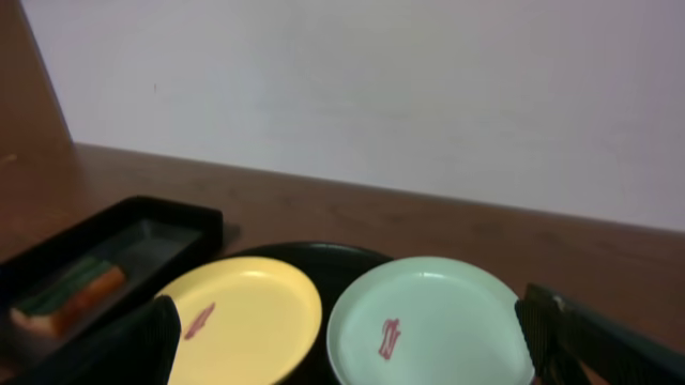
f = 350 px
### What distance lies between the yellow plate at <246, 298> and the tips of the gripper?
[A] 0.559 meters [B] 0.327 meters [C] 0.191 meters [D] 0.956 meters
[B] 0.327 meters

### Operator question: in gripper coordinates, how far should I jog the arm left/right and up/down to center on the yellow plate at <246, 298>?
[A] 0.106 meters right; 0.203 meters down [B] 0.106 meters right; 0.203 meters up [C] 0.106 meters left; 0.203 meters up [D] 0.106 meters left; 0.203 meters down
[D] 0.106 meters left; 0.203 meters down

